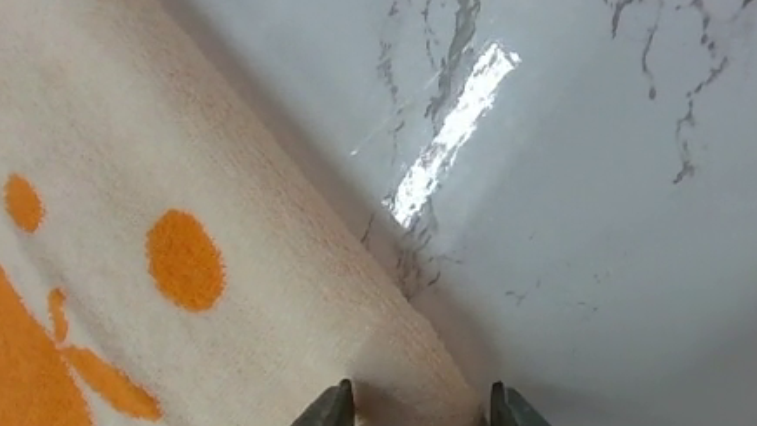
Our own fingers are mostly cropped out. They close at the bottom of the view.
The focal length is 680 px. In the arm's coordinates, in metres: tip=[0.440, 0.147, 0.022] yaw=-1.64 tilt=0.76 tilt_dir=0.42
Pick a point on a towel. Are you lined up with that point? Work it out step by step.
Towel: pixel (120, 291)
Where the gripper would land if lowered straight down: (428, 402)
Gap right in the image ~ -0.094 m
Gap up in the image ~ 0.020 m
Image right, in the arm's axes = (cos(yaw), sin(yaw)) = (cos(-1.64), sin(-1.64)) = (-0.069, -0.998)
Image up, in the arm's axes = (-sin(yaw), cos(yaw)) = (0.998, -0.069)
Move = gap right * image right + gap up * image up = -0.094 * (-0.069, -0.998) + 0.020 * (0.998, -0.069) = (0.026, 0.092) m
New position = tip + move = (0.440, 0.147) + (0.026, 0.092) = (0.466, 0.239) m
Length of the move = sqrt(0.026**2 + 0.092**2) = 0.096 m
Lined up (within 0.02 m)? 0.096 >= 0.02, so no
